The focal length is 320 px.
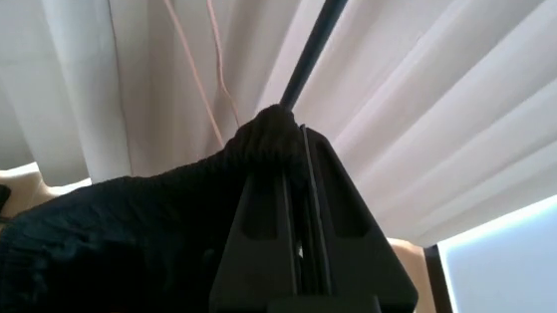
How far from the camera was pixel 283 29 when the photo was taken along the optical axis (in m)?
0.640

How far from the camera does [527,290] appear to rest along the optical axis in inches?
43.94

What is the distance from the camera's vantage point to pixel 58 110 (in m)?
0.873

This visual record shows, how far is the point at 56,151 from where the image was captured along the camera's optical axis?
1.043 metres

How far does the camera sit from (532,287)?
110.4 cm

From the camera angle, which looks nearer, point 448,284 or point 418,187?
point 418,187

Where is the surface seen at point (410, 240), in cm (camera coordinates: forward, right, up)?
(155.8, 63.4, -40.7)

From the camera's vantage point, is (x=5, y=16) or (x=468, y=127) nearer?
(x=5, y=16)

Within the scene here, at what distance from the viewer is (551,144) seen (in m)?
0.887

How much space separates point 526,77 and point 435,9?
0.954 ft

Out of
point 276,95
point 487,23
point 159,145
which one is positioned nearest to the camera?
point 487,23

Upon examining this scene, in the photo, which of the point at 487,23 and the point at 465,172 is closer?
the point at 487,23

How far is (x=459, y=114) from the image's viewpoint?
0.815m

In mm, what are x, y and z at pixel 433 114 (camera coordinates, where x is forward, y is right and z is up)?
(821, 396, 108)

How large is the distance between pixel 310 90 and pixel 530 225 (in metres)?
0.982

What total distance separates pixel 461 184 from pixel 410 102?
19.43 inches

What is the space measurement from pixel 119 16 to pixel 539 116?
39.97 inches

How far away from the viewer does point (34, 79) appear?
77.3cm

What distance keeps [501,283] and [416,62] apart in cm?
100.2

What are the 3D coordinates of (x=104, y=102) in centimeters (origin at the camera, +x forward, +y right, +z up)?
(84.9, -47.7, 14.8)

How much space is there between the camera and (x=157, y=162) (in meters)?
1.138

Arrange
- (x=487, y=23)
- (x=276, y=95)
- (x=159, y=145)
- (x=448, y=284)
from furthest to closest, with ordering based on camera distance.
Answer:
(x=448, y=284)
(x=159, y=145)
(x=276, y=95)
(x=487, y=23)

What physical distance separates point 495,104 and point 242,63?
0.616 metres
